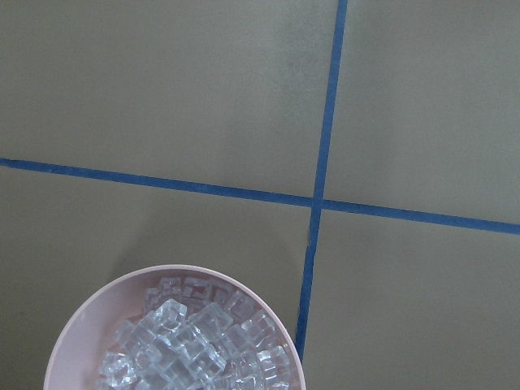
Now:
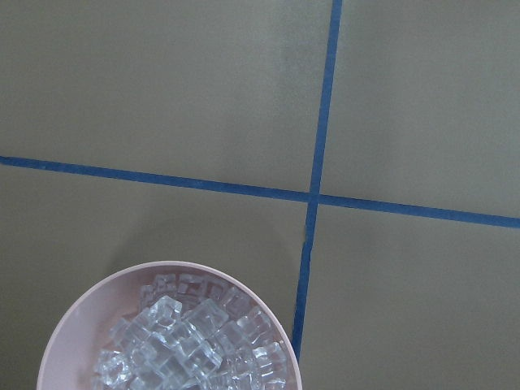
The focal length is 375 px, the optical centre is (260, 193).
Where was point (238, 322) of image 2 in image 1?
[242, 326]
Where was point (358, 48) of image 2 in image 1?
[362, 55]
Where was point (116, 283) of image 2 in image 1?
[122, 287]
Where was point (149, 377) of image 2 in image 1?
[154, 379]
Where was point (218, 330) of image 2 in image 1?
[222, 333]
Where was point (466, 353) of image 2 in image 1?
[468, 358]
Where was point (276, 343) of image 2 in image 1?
[280, 346]
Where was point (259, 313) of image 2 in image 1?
[263, 316]
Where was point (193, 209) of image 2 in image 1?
[198, 213]
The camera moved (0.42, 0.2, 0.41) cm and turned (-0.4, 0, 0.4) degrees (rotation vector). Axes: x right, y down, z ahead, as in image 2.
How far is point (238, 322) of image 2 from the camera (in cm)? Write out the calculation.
Match in image 1: (242, 326)
Lens distortion: small
Corrected for the turn = (242, 326) rotated by (0.4, 0, -0.4) degrees = (243, 323)
Parallax in x = 243 - 238 = 5 px, too small to triangulate
Depth ≈ 32.1 cm
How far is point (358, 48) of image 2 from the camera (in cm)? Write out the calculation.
Match in image 1: (362, 55)
Lens distortion: small
Corrected for the turn = (362, 55) rotated by (0.4, 0, -0.4) degrees = (361, 51)
Parallax in x = 361 - 358 = 3 px, too small to triangulate
Depth ≈ 39.8 cm
